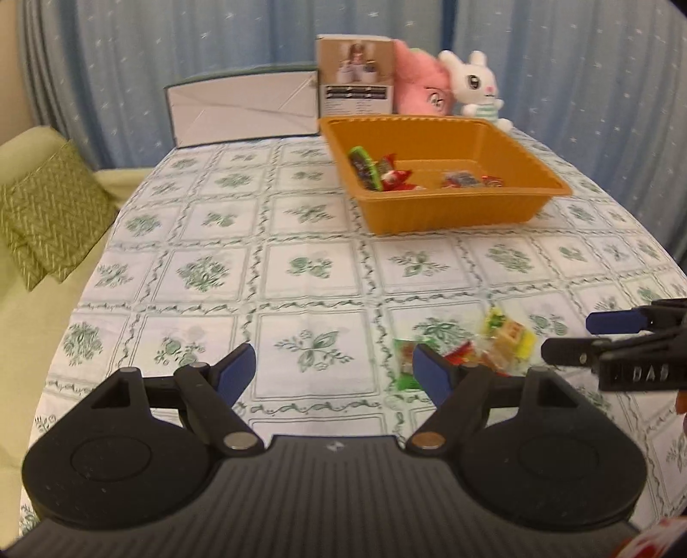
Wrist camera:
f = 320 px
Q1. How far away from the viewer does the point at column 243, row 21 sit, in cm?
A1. Its depth is about 64.3 cm.

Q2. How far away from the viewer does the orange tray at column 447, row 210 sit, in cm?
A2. Its depth is about 29.9 cm.

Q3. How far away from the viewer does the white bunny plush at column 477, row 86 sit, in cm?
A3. Its depth is about 48.2 cm.

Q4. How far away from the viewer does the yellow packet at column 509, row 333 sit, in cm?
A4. Its depth is about 21.6 cm.

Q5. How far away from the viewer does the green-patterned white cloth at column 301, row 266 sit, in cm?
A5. Its depth is about 28.7 cm.

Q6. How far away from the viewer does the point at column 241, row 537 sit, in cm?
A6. Its depth is about 3.5 cm.

